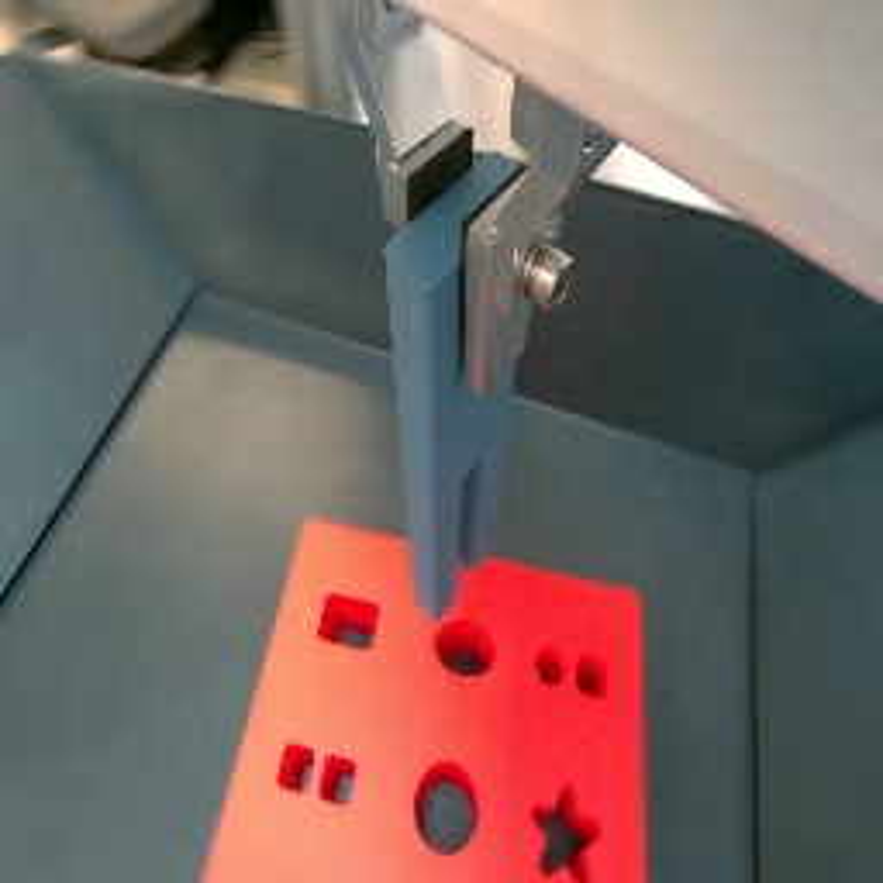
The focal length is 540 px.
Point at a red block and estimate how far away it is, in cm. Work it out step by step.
Pixel: (374, 732)
Edges: (256, 700), (639, 700)
Apparent size = 639 - 256 = 383 px
True size ≈ 23.0 cm
Distance = focal length * true size / apparent size = 540 * 23.0 / 383 = 32.4 cm
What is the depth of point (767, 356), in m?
0.387
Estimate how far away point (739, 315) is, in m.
0.380
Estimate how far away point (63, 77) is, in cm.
44.2
